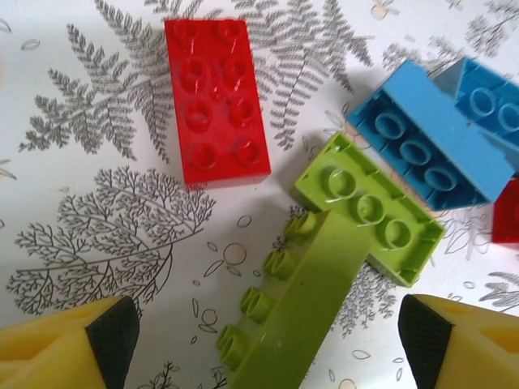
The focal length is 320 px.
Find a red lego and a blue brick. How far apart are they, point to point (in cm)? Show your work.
Red lego: at (222, 141), depth ≈ 11.4 cm
Blue brick: at (411, 121), depth ≈ 12.8 cm
Gap in the image plane ≈ 7.6 cm
Depth gap = 12.8 − 11.4 = 1.4 cm
Distance = √(gap in the image plane² + depth gap²) = √(7.6² + 1.4²) = 7.7 cm
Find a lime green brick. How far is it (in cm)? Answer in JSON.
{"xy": [269, 352], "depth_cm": 9.8}
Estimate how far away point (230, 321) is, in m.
0.12
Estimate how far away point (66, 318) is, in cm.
7.6
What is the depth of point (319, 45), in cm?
15.2
